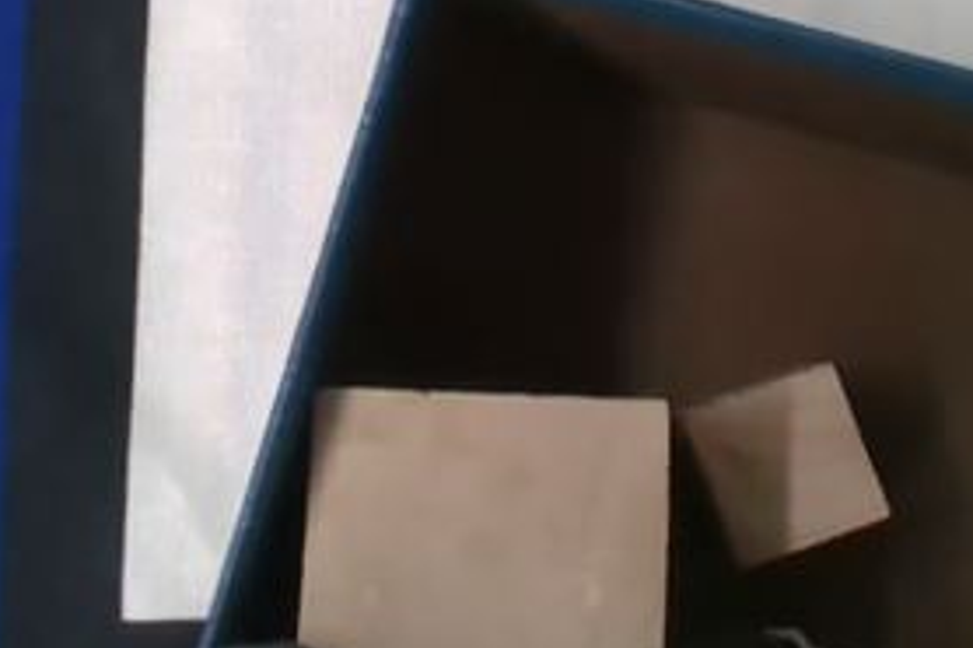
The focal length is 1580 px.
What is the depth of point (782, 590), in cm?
31.8
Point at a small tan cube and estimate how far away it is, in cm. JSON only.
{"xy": [778, 443], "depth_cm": 29.3}
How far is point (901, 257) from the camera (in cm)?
32.7
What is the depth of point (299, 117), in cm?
33.3
